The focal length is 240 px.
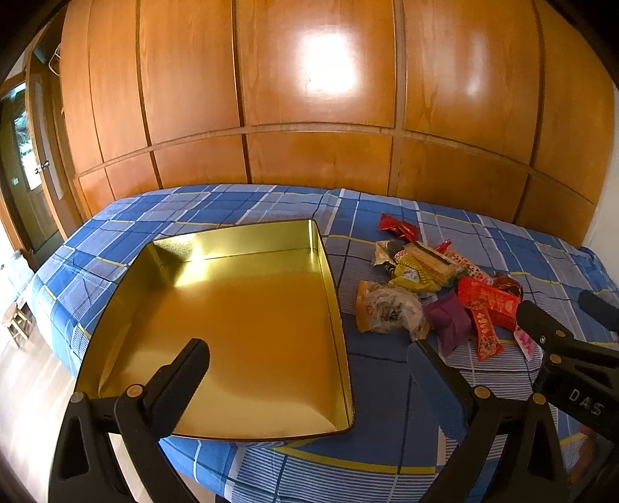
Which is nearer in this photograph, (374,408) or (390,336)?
(374,408)

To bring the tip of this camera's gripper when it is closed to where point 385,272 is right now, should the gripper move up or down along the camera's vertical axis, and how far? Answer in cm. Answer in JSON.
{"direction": "up", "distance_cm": 3.1}

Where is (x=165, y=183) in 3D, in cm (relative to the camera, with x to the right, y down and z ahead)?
(-50.0, -30.5, 69.1)

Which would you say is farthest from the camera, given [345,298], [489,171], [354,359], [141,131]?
[141,131]

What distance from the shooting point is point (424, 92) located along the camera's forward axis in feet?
1.188

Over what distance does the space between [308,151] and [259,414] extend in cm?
54.9

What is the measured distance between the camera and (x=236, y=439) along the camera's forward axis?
0.122m

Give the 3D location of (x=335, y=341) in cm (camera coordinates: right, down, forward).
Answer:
(2.8, 7.3, 23.3)

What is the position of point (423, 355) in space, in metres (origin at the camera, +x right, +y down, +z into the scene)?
(0.049, 0.036, 0.087)

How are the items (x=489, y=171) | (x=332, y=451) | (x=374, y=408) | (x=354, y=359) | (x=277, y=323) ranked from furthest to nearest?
(x=489, y=171) → (x=277, y=323) → (x=354, y=359) → (x=374, y=408) → (x=332, y=451)

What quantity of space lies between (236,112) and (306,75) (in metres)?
0.204

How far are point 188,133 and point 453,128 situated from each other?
0.706 meters

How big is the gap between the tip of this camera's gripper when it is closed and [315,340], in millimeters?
120

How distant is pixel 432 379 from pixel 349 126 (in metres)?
0.548

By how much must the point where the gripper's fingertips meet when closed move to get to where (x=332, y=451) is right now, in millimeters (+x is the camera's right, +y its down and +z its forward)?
(20, 114, 21)

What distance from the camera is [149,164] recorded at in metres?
0.645

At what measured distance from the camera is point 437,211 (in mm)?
471

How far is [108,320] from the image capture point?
8.36 inches

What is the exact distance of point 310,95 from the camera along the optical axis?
0.439 m

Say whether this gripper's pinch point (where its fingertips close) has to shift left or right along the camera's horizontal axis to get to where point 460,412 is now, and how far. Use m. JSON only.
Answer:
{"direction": "right", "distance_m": 0.050}

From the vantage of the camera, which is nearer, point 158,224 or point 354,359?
point 354,359

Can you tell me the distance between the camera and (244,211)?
0.474 metres

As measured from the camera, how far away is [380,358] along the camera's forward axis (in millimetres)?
220

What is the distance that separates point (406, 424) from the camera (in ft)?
0.537

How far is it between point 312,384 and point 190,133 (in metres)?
0.710

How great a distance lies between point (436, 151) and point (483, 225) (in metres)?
0.203

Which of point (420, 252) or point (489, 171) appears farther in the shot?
point (489, 171)
